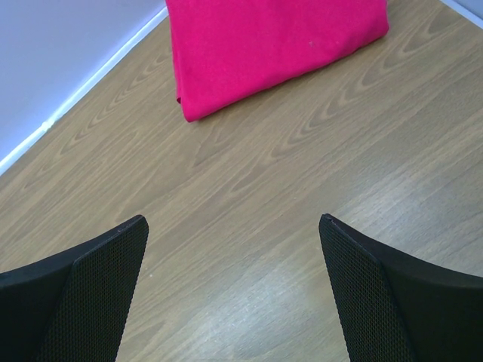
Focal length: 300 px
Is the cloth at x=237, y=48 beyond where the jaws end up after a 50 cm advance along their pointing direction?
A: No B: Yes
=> A: No
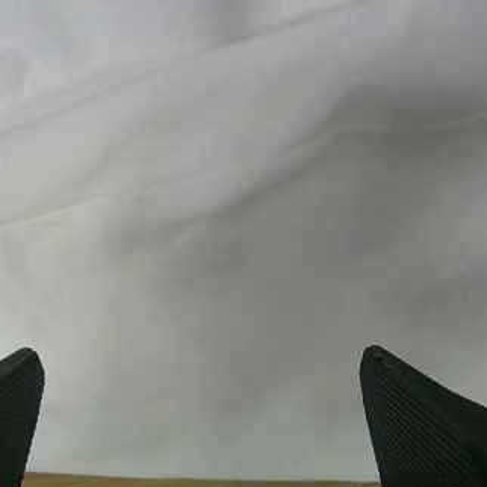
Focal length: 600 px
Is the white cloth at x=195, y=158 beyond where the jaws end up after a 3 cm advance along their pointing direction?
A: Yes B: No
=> A: Yes
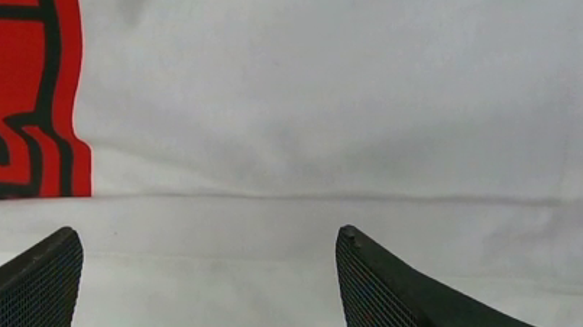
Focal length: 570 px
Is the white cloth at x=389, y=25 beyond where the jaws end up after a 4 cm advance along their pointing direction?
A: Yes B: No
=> A: Yes
